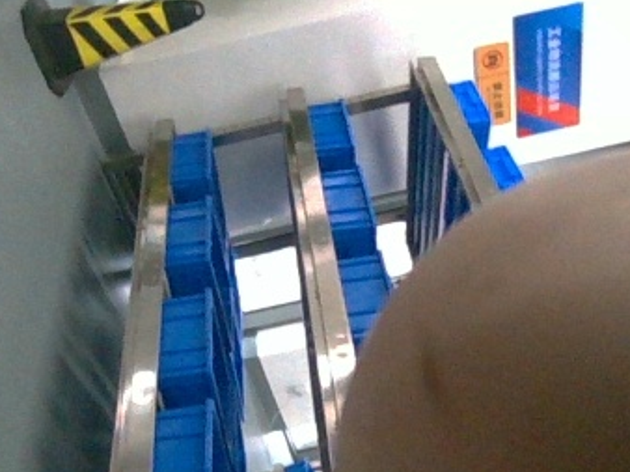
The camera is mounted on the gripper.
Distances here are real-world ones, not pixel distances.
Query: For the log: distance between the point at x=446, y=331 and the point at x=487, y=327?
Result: 0.005 meters
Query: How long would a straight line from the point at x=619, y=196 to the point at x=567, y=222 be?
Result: 0.006 meters
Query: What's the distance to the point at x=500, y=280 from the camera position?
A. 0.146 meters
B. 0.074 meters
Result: B. 0.074 meters
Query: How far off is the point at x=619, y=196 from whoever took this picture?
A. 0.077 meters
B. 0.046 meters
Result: A. 0.077 meters
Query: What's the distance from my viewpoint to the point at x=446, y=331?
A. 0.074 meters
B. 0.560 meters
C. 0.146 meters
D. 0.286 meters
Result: A. 0.074 meters
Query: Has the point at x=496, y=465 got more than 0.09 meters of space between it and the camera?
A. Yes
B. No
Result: B. No
